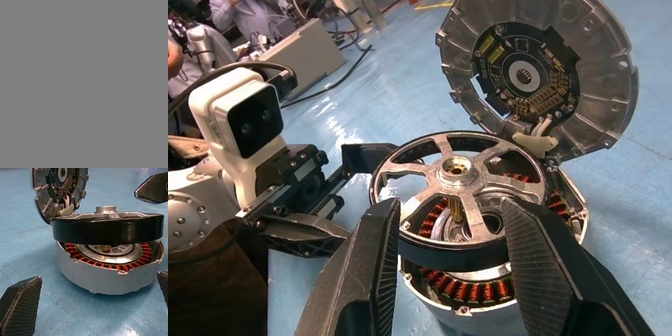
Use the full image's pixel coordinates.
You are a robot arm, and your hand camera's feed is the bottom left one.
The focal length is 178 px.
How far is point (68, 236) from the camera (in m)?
0.121
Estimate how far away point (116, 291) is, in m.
0.128
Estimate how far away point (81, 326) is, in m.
0.120
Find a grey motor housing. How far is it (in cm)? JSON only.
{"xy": [109, 279], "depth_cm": 12.2}
